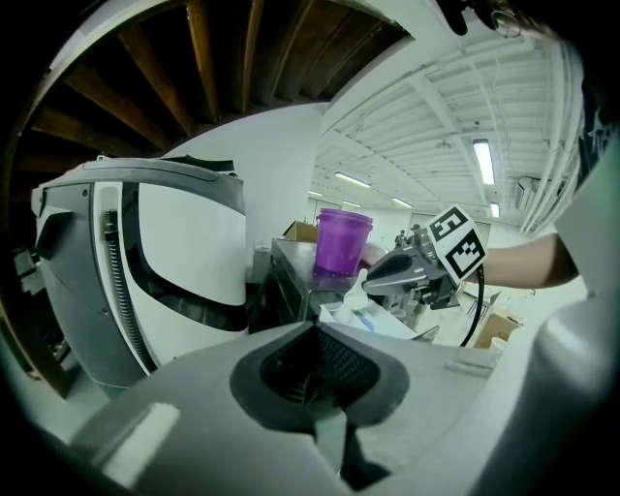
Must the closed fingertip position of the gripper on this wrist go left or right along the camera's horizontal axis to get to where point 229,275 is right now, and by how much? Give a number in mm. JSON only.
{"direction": "left", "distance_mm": 231}

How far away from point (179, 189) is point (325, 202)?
613.2 cm

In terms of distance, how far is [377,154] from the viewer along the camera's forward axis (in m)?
2.581

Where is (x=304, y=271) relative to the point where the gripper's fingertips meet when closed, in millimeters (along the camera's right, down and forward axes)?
(-25, 4, 250)

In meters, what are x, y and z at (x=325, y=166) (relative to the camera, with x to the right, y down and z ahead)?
(0.381, -2.332, 3.796)

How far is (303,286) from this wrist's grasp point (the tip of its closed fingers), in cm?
18.5

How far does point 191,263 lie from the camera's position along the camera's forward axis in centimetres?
27.5

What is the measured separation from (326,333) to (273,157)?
1732mm

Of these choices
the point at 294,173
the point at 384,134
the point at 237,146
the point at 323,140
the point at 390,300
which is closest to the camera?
the point at 390,300

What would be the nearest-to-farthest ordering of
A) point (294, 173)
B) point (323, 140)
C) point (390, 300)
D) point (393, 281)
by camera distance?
point (393, 281) → point (390, 300) → point (294, 173) → point (323, 140)

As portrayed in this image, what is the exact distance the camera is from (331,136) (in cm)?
223.3

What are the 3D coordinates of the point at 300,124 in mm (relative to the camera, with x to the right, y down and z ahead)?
(-126, -1464, 1414)

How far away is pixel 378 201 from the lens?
18.217ft

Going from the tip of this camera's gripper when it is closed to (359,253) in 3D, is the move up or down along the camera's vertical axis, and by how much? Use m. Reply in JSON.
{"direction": "up", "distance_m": 0.040}

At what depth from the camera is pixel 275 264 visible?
0.583m

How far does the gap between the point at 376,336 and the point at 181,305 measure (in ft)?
1.291

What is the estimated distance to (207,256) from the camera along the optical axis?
0.996 ft

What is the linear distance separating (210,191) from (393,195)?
5874mm

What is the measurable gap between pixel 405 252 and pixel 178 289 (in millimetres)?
470

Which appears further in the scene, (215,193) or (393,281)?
(215,193)

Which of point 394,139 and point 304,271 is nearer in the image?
point 304,271

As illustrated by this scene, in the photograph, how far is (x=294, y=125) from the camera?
4.548ft

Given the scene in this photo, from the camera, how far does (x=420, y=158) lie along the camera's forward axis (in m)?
2.184

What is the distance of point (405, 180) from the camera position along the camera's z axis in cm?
328.2

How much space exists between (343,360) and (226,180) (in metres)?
0.430

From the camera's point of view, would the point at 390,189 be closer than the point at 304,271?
No

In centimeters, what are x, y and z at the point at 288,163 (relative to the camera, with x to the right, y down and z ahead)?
(-26.4, -97.0, 151.0)
